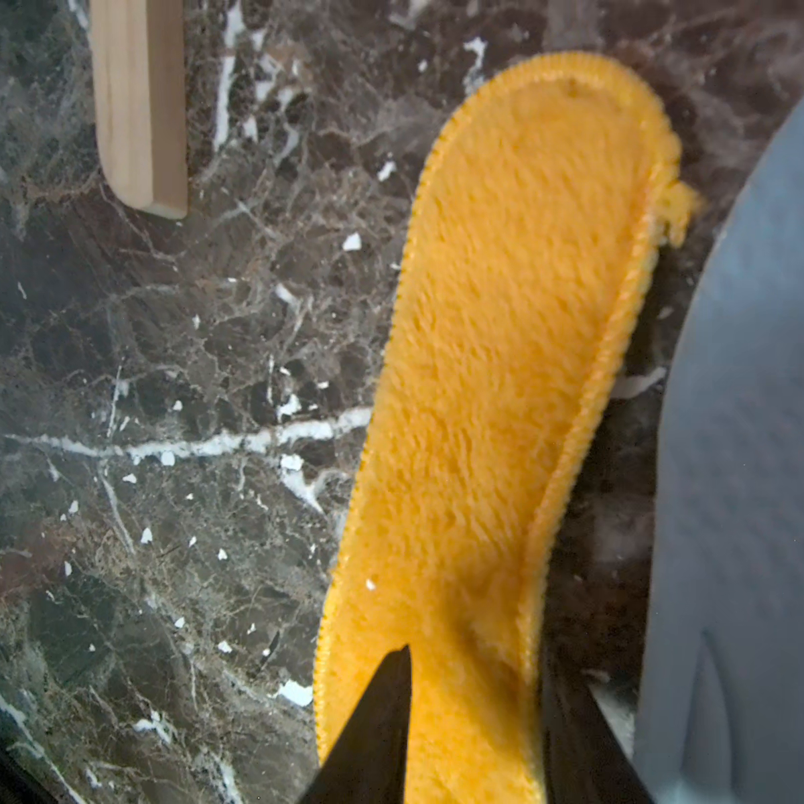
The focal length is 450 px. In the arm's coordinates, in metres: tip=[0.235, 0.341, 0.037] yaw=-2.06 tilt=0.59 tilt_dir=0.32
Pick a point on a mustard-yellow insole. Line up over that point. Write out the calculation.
Mustard-yellow insole: at (550, 205)
Going straight down, the gripper lands at: (491, 646)
Gap right in the picture: about 0.012 m
Gap up in the picture: about 0.091 m
Picture right, in the arm's axes = (cos(yaw), sin(yaw)) = (cos(-2.06), sin(-2.06)) = (-0.470, -0.883)
Picture up, in the arm's axes = (-sin(yaw), cos(yaw)) = (0.883, -0.470)
Move = gap right * picture right + gap up * picture up = 0.012 * (-0.470, -0.883) + 0.091 * (0.883, -0.470) = (0.075, -0.053) m
Target = tip + move = (0.235, 0.341) + (0.075, -0.053) = (0.310, 0.288) m
Length of the move = sqrt(0.075^2 + (-0.053)^2) = 0.092 m
Lined up already (within 0.02 m)? 0.092 >= 0.02, so no
